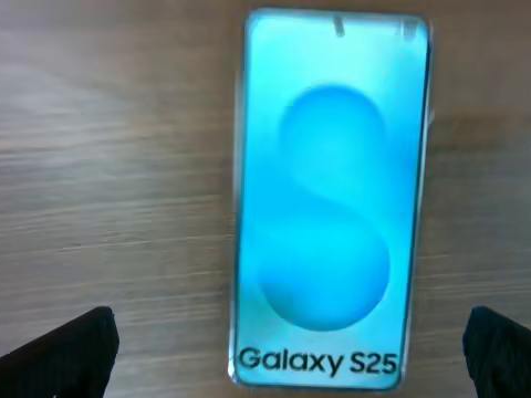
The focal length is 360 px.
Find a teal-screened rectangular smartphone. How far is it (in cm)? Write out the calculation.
Pixel: (332, 199)
Edge pixels: (234, 195), (419, 203)
Apparent size = sqrt((419 - 234)^2 + (203 - 195)^2) = 185 px
True size ≈ 7.2 cm
Distance from the camera = focal length * true size / apparent size = 360 * 7.2 / 185 = 14.0 cm
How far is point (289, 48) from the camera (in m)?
0.132
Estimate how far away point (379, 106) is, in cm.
13.5
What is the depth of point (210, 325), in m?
0.147
